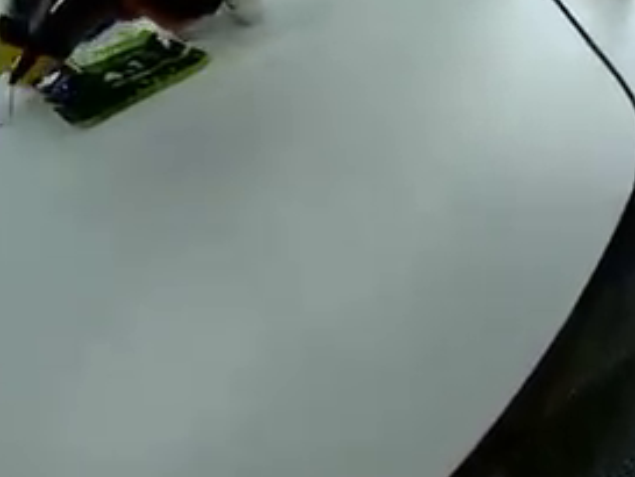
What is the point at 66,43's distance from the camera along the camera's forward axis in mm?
280

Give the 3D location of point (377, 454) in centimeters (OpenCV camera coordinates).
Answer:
(2.4, 7.3, 16.0)

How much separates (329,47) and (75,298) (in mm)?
268

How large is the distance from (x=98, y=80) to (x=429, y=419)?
30.8 centimetres

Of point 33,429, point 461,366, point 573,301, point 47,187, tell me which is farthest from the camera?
point 47,187

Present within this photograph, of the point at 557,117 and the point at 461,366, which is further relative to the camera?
the point at 557,117

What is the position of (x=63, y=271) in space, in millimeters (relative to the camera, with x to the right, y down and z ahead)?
(-116, 14, 205)

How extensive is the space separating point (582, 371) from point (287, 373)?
0.13 m

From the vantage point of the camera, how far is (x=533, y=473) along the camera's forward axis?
0.16m

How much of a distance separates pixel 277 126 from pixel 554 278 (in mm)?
173

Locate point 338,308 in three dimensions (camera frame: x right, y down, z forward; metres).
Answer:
(0.009, 0.028, 0.201)

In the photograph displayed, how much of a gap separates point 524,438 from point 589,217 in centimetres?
14.2

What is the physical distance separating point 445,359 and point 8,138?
0.971 ft

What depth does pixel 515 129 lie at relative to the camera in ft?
0.99

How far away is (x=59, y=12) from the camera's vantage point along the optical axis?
254 mm

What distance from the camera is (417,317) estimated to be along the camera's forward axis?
20.0 centimetres

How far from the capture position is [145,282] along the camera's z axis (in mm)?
203

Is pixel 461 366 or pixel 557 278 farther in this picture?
pixel 557 278

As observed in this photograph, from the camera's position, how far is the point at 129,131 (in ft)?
0.92

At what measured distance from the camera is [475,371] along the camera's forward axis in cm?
18.5

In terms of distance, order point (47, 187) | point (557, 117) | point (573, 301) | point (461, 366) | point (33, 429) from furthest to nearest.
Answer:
point (557, 117), point (47, 187), point (573, 301), point (461, 366), point (33, 429)

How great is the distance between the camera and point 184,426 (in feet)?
0.53

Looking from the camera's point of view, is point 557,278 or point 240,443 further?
point 557,278
